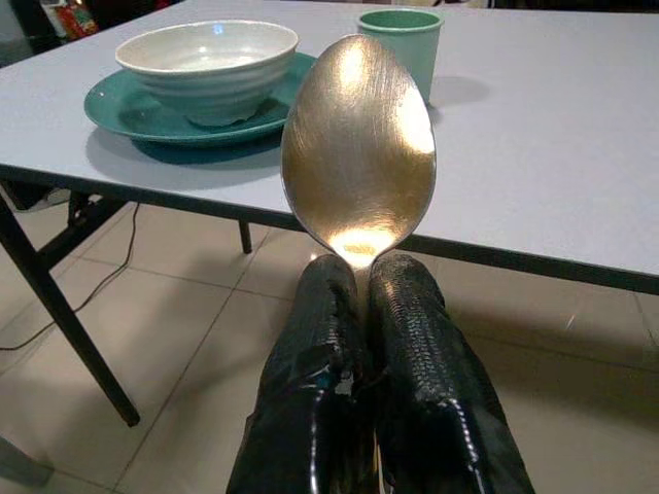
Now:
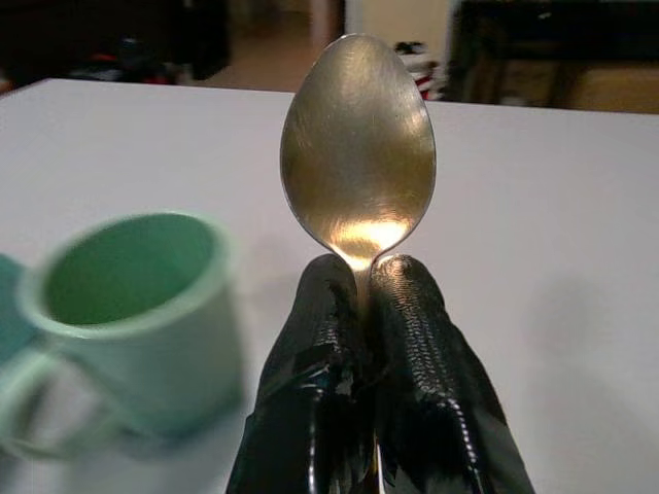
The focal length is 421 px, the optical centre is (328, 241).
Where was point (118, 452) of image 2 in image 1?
hidden
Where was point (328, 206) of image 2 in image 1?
moved
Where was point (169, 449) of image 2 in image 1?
hidden
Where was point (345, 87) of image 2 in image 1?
moved
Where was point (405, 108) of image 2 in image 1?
moved
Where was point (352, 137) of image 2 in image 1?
moved
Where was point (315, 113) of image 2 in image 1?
moved
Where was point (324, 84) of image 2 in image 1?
moved
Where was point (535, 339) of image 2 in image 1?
[592, 95]
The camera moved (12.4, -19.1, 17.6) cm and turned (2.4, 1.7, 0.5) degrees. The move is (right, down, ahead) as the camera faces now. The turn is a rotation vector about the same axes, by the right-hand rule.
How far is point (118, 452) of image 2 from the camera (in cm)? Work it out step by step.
Same point in image 1: hidden, so can't triangulate
Depth ≈ 20.5 cm
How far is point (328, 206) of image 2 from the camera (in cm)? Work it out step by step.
Same point in image 1: it moved, so can't triangulate
Depth ≈ 11.2 cm
